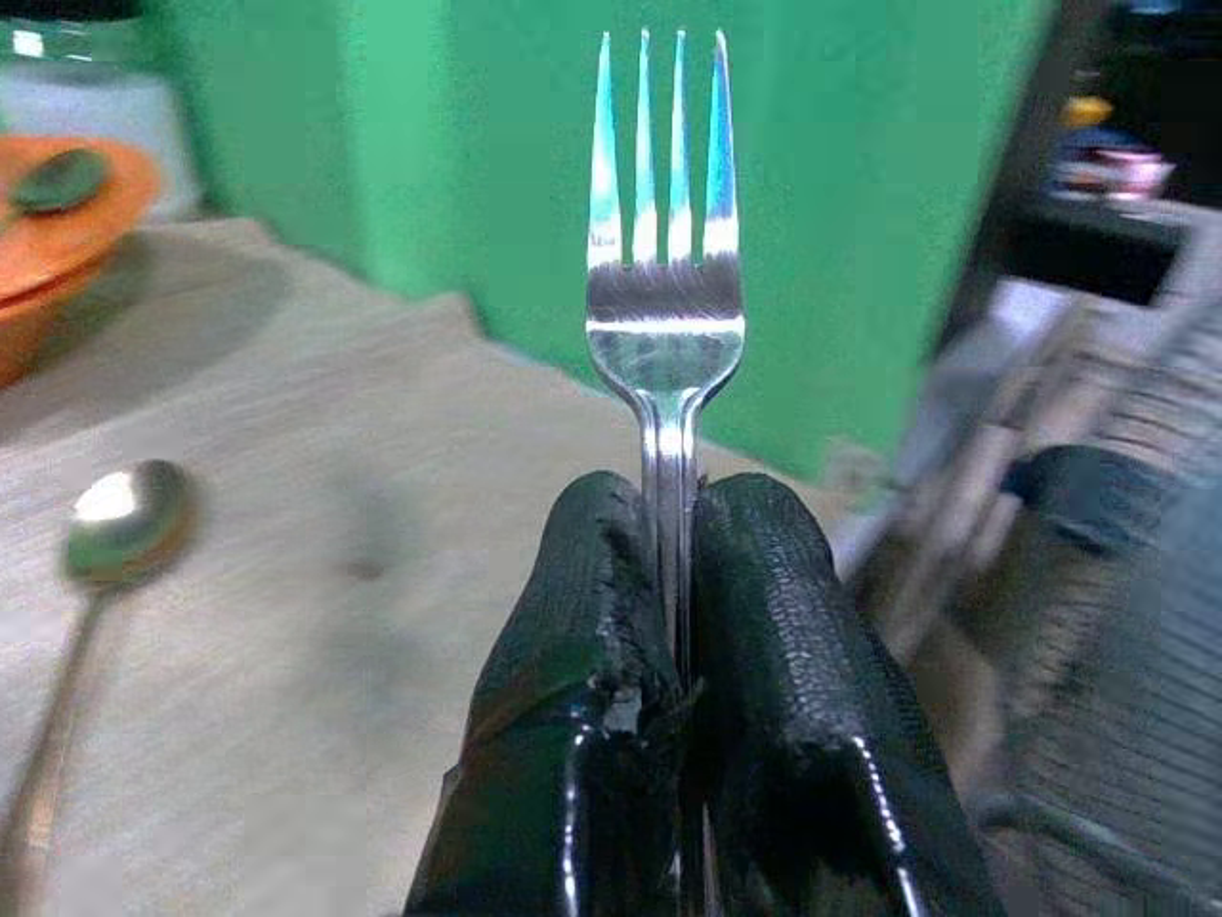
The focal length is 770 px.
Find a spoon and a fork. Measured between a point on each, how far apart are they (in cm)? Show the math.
Spoon: pixel (134, 520), depth ≈ 26.2 cm
Fork: pixel (663, 319), depth ≈ 11.5 cm
Offset in the image plane ≈ 17.6 cm
Depth offset = 26.2 − 11.5 = 14.7 cm
Distance = √(offset in the image plane² + depth offset²) = √(17.6² + 14.7²) = 22.9 cm
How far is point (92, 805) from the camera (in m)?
0.185
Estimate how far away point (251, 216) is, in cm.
49.0
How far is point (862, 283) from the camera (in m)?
0.263
